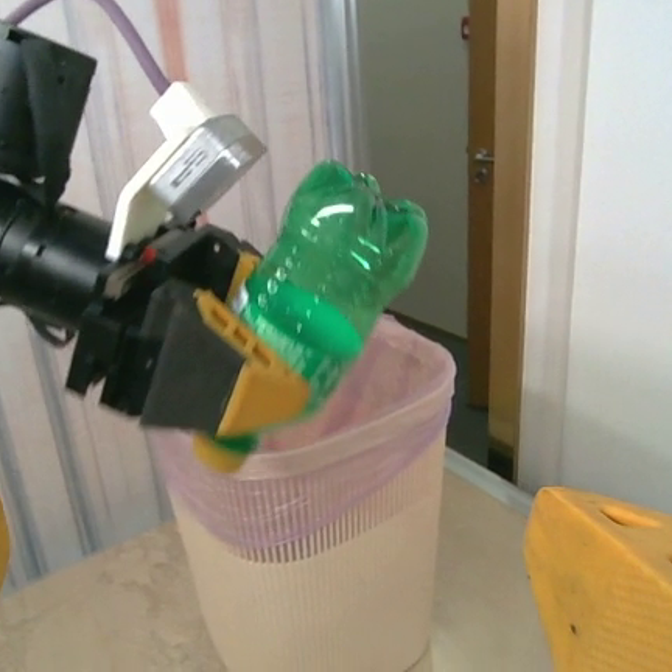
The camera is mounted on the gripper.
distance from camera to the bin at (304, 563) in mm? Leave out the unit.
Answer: 457
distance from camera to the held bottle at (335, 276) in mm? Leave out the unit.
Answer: 246
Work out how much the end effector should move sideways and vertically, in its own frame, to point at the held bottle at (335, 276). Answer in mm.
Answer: 27 right / 32 down
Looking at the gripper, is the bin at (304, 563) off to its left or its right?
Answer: right
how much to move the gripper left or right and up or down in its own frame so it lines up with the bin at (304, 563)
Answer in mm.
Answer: 29 right / 313 down
